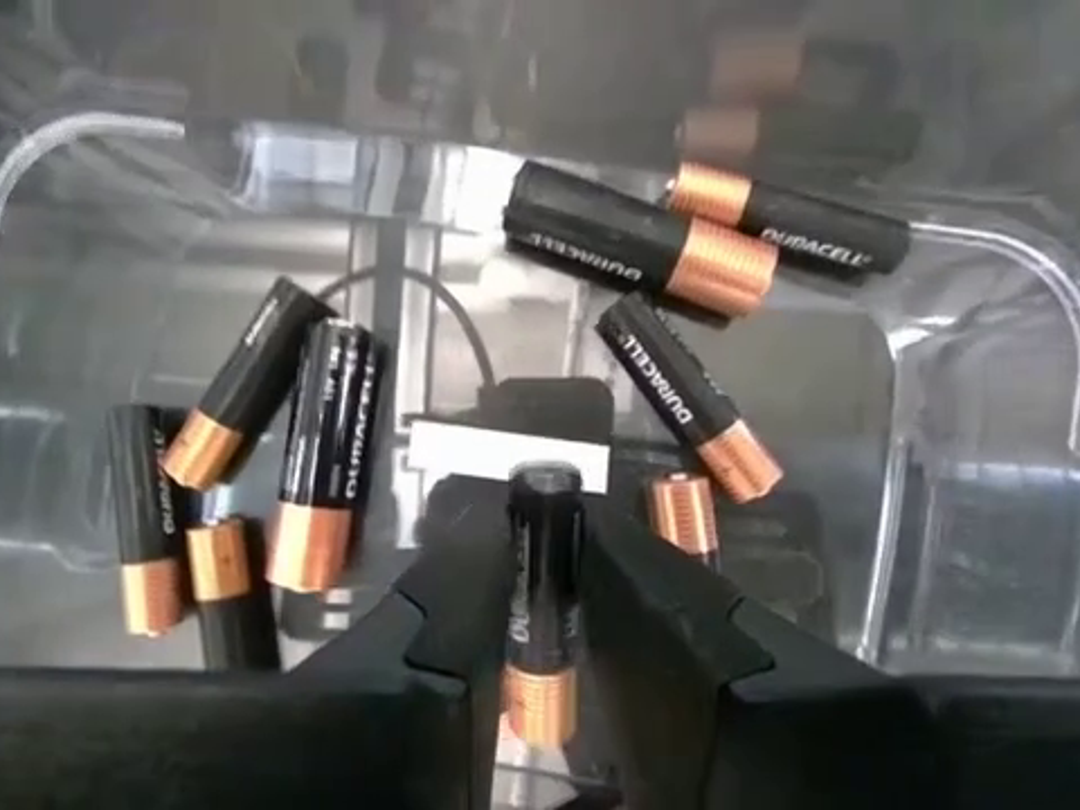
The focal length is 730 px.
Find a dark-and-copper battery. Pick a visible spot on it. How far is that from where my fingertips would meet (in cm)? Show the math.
Where the fingertips would meet: at (546, 540), depth: about 11.0 cm
Dark-and-copper battery: at (340, 374), depth: about 13.2 cm
Forward = object depth - fingertip depth = 13.2 - 11.0 = 2.2 cm
Right of the fingertips: about -3.5 cm
Down from the fingertips: about -2.6 cm
Total distance = sqrt(forward^2 + right^2 + down^2) = sqrt(2.2^2 + (-3.5)^2 + (-2.6)^2) = 4.9 cm
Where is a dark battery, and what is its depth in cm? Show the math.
Location: (145, 493)
Edge pixels: (139, 406), (157, 635)
Size in the image = sqrt((157 - 139)^2 + (635 - 406)^2) = 230 px
Real size: about 4.3 cm
Depth = focal length * real size / size in the image = 730 * 4.3 / 230 = 13.6 cm
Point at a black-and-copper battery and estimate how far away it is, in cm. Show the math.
Location: (694, 408)
Edge pixels: (611, 306), (765, 494)
Size in the image = sqrt((765 - 611)^2 + (494 - 306)^2) = 243 px
Real size: about 4.4 cm
Depth = focal length * real size / size in the image = 730 * 4.4 / 243 = 13.2 cm
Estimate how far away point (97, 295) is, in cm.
14.7
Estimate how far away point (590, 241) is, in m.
0.134
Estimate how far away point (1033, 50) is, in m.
0.140
